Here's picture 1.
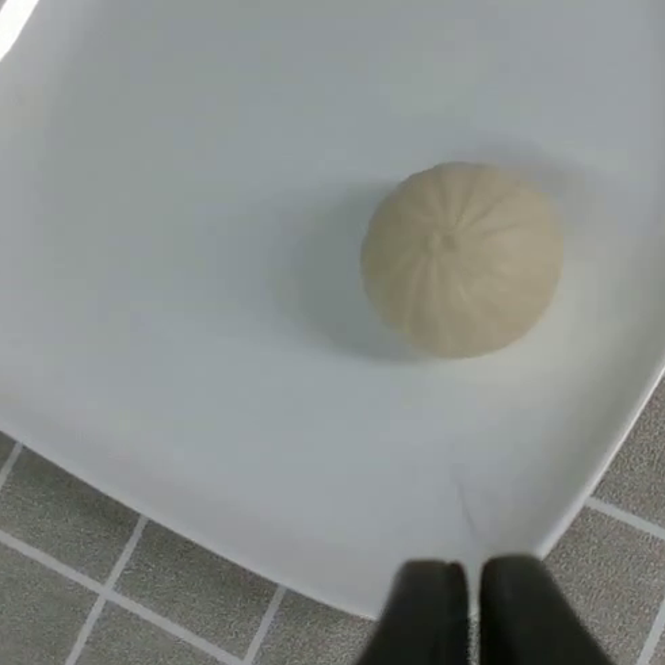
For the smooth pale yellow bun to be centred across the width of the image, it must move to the left.
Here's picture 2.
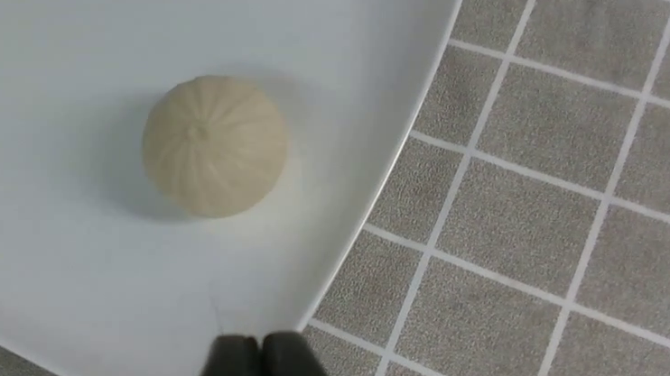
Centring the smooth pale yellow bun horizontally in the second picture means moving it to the right.
